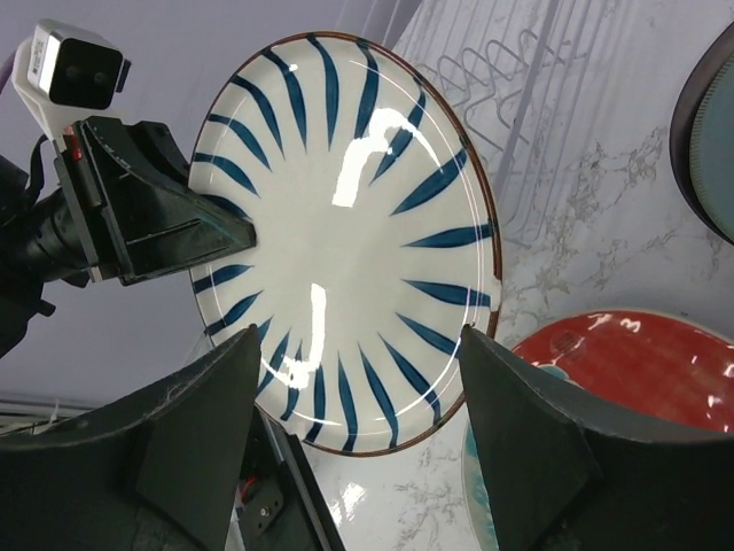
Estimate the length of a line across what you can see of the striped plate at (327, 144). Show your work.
Real size ≈ 19.3 cm
Edges: (340, 35), (350, 454)
Size in the image = √((350 - 340)² + (454 - 35)²) = 419 px
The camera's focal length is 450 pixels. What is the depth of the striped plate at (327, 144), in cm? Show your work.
Depth = focal length × real size / size in the image = 450 × 19.3 / 419 = 20.7 cm
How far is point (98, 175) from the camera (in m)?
0.26
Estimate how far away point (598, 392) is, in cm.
30.5
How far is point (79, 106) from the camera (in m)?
0.28
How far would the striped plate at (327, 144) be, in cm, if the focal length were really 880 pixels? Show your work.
Depth = focal length × real size / size in the image = 880 × 19.3 / 419 = 40.5 cm
